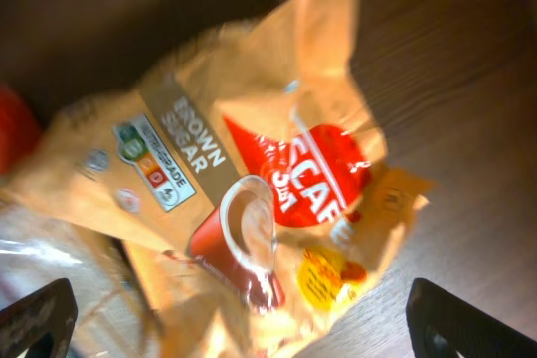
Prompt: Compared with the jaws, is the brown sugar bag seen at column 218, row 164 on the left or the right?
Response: left

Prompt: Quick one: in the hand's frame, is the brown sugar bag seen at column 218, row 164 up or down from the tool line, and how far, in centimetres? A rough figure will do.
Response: 1 cm up

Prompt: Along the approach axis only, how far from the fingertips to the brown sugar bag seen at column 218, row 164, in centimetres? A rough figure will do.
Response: 8 cm

